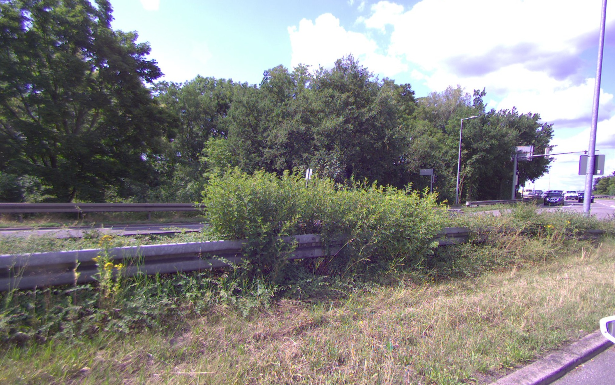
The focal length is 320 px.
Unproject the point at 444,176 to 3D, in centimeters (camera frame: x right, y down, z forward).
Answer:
(1563, -199, 3675)

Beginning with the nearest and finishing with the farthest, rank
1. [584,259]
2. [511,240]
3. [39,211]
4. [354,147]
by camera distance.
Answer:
[511,240] → [584,259] → [39,211] → [354,147]

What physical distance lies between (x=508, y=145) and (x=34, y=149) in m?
41.1

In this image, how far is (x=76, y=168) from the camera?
1433cm

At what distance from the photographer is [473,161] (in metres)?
33.8

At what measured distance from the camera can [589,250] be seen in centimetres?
712

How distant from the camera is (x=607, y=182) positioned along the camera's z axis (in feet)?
231

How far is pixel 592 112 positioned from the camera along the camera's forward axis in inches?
380

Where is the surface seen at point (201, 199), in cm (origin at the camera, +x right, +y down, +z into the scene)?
(-137, 5, 397)

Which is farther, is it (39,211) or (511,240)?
(39,211)

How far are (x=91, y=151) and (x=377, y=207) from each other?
1468 cm

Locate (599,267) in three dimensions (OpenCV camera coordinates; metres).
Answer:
(5.32, 1.28, 5.79)

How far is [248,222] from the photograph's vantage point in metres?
3.49

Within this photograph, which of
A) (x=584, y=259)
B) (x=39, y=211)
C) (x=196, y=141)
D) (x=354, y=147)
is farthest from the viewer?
(x=196, y=141)

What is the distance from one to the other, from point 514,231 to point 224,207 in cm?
544

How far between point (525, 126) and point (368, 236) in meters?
46.3

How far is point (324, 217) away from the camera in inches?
165

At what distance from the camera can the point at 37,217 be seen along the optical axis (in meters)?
11.4

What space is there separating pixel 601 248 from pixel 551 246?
110 inches

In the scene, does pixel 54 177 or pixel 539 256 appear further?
pixel 54 177

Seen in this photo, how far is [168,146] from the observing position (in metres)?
32.9

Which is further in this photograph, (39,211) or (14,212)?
(39,211)

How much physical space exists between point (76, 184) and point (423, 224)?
1500cm
